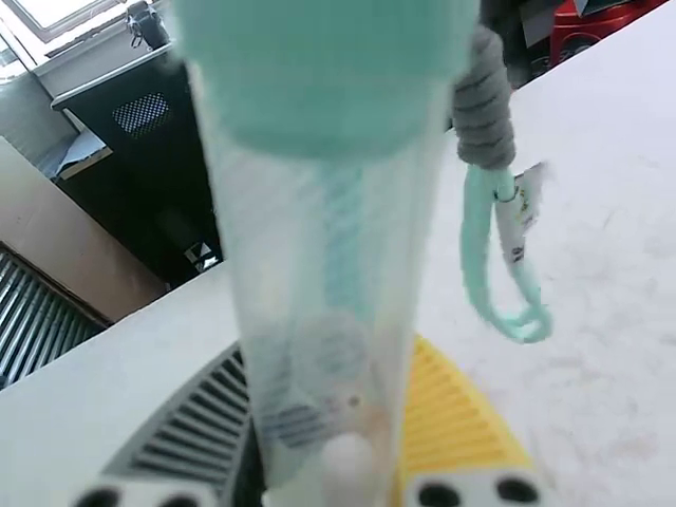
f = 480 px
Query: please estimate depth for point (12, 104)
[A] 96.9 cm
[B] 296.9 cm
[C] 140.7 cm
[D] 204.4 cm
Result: C
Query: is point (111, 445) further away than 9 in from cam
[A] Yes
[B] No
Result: A
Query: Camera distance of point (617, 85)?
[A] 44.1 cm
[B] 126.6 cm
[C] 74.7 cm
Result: A
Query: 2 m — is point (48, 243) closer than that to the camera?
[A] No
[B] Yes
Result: B
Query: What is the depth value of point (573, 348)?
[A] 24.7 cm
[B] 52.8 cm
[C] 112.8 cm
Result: A
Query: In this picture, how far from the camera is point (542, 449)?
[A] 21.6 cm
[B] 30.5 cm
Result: A
